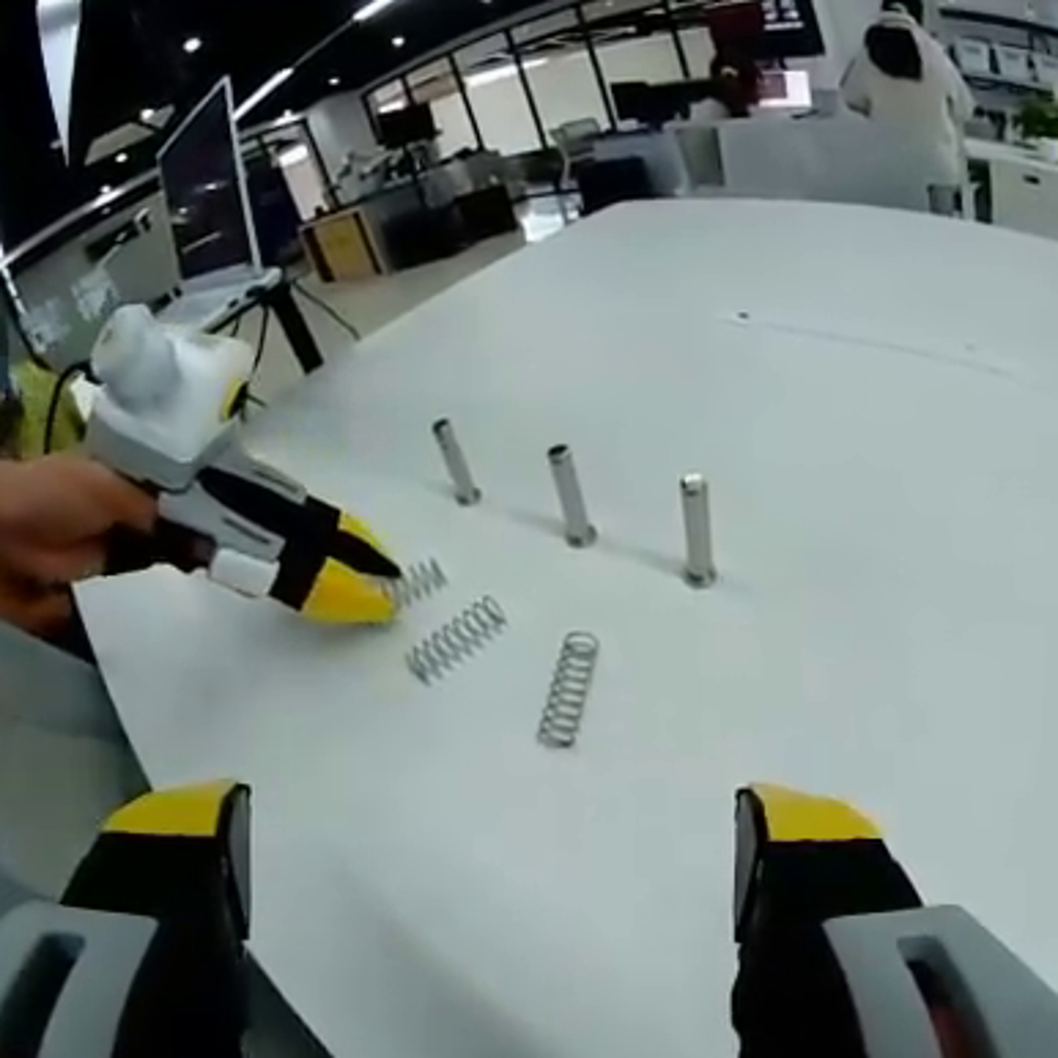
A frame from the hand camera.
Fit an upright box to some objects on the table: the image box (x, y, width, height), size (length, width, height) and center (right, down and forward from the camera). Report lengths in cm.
- metal cylindrical pin: [680, 474, 38, 113]; [1.4, 0.6, 5.7]; [7.8, 0.4, 25.9] cm

